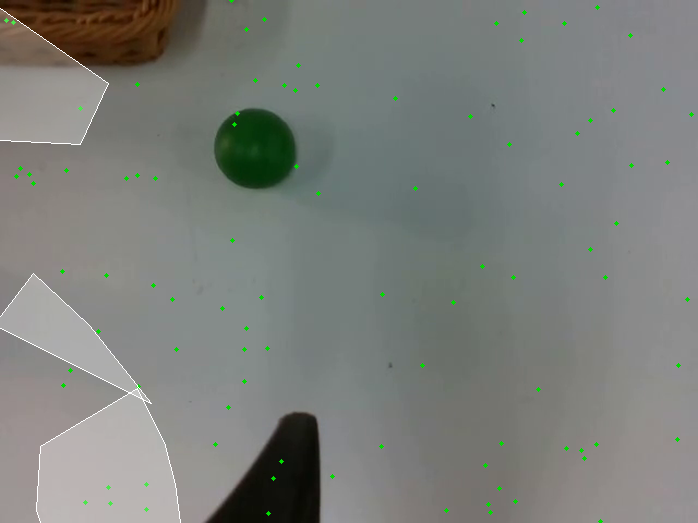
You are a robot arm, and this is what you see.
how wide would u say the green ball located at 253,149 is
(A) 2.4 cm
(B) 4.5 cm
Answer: B
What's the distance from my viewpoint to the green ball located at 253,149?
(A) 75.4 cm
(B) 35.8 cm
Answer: B
